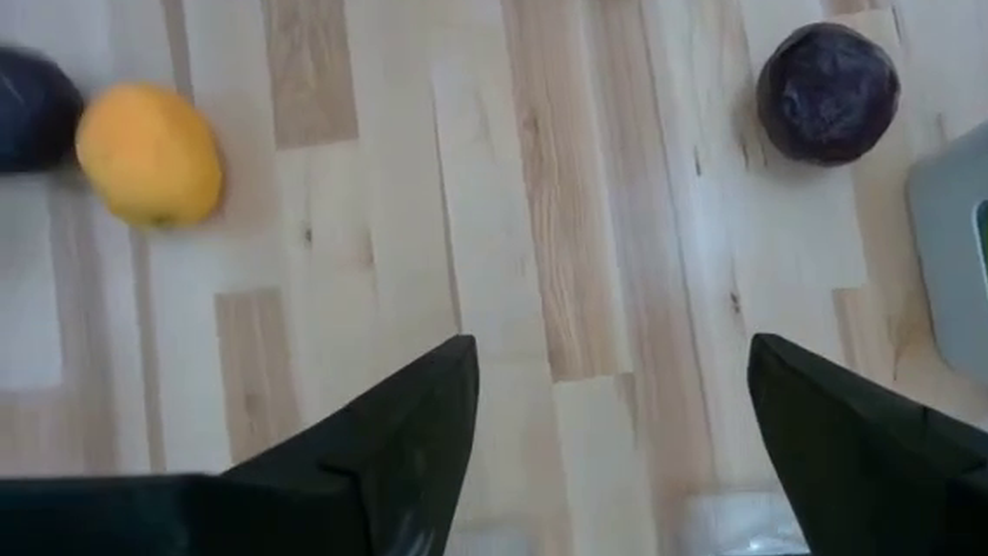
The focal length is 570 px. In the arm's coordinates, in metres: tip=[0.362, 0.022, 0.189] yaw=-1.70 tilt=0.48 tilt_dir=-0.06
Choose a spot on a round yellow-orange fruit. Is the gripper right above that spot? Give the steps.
Round yellow-orange fruit: pixel (148, 155)
Going straight down, the gripper lands at: (598, 342)
Gap right in the picture ~ -0.212 m
Gap up in the picture ~ 0.085 m
Picture right, in the arm's axes = (cos(yaw), sin(yaw)) = (cos(-1.70), sin(-1.70)) = (-0.129, -0.992)
Picture up, in the arm's axes = (-sin(yaw), cos(yaw)) = (0.992, -0.129)
Move = gap right * picture right + gap up * picture up = -0.212 * (-0.129, -0.992) + 0.085 * (0.992, -0.129) = (0.112, 0.199) m
Target = tip + move = (0.362, 0.022) + (0.112, 0.199) = (0.474, 0.221) m
Distance to move = sqrt(0.112**2 + 0.199**2) = 0.228 m
Lined up (within 0.02 m)? 0.228 >= 0.02, so no
